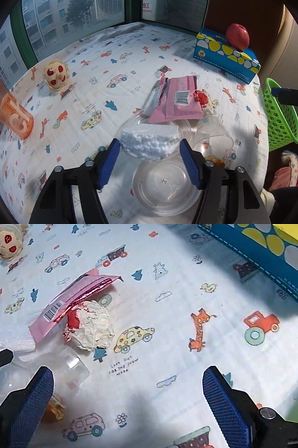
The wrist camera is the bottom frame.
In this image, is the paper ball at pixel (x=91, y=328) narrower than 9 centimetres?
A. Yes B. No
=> A.
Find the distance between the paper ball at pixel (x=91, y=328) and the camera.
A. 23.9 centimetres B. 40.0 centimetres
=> A.
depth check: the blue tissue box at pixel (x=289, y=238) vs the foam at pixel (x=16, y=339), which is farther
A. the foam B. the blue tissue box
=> A.
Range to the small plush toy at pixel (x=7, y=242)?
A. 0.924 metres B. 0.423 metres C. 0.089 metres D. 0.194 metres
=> B.
